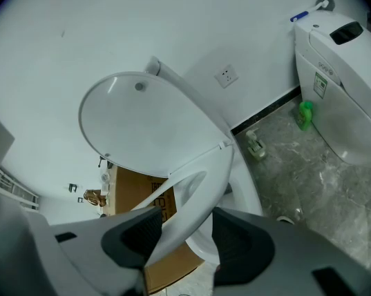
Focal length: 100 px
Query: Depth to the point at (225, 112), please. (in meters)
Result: It's 0.556 meters away.
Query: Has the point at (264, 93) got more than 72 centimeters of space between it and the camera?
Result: no
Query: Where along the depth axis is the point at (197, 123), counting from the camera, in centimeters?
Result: 26.1 centimeters.
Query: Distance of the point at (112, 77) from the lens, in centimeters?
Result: It's about 14.6 centimeters away.
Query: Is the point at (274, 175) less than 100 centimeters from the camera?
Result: yes
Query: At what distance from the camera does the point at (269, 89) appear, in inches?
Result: Somewhere near 17.6 inches.
